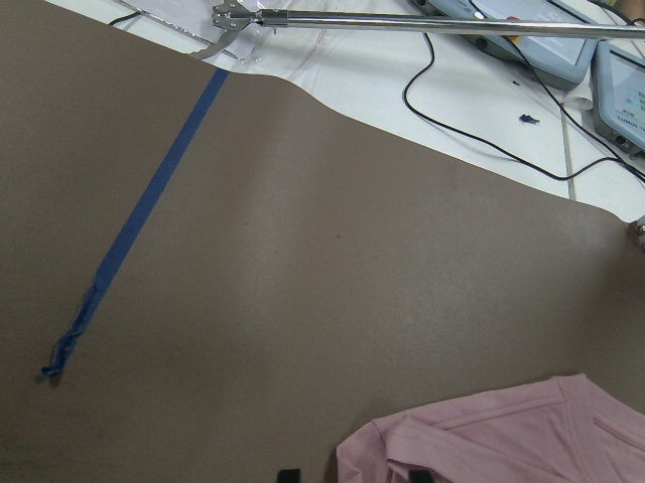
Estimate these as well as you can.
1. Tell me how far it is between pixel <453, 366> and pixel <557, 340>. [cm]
About 8.7 cm
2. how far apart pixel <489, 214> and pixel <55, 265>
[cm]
About 29.7 cm
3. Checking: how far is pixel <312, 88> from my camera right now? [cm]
About 54.5 cm
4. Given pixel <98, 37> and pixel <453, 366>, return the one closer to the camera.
Pixel <453, 366>
